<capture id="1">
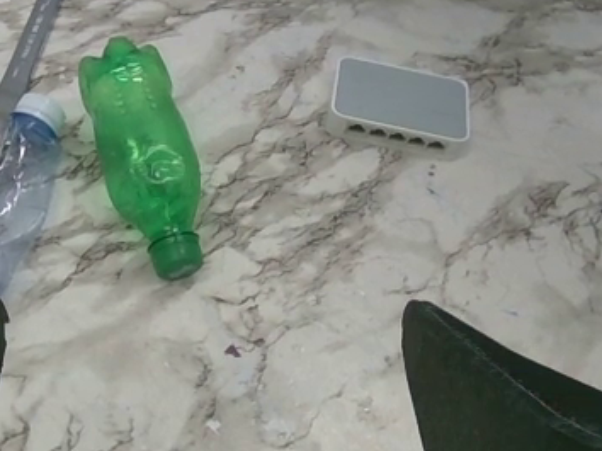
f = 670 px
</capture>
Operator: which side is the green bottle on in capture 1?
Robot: left
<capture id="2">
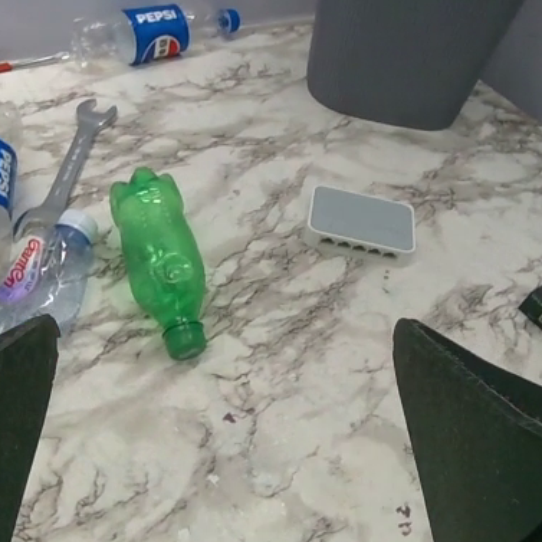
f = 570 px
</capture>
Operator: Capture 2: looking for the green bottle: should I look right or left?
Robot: left
